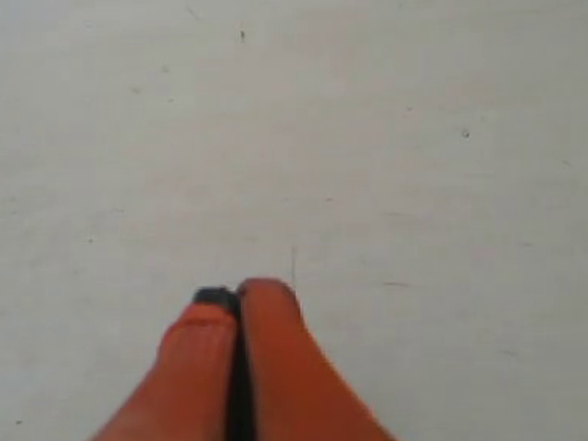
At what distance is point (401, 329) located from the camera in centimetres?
32.2

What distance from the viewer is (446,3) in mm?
490

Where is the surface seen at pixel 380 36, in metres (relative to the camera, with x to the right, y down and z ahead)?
(0.054, -0.114, 0.476)

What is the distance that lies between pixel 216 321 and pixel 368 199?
0.913ft

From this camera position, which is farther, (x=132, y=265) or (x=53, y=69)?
(x=53, y=69)

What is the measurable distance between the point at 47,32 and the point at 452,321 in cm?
39.4

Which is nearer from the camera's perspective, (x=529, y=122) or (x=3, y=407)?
(x=3, y=407)

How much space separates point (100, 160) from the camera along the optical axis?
43.8 cm

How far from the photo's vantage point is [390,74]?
44.7 cm

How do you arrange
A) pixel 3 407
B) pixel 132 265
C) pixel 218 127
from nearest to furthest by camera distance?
pixel 3 407 < pixel 132 265 < pixel 218 127

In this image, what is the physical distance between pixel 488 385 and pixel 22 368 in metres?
0.194

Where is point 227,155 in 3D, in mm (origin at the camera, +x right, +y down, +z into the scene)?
(-36, -35, 419)

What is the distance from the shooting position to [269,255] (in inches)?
14.24

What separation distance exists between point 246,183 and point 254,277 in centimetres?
6.6

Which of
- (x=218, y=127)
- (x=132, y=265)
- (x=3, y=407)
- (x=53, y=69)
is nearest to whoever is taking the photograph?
(x=3, y=407)

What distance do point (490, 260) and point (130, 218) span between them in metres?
0.178

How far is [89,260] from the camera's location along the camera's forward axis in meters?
0.380

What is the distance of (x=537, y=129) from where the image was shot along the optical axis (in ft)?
1.285

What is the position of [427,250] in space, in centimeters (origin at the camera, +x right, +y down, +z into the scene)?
(5.9, 1.3, 34.8)

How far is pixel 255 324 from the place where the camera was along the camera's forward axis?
10.3 centimetres

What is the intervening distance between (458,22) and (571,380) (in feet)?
0.826

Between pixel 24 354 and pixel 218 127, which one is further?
pixel 218 127

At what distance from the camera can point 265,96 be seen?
45.4 centimetres
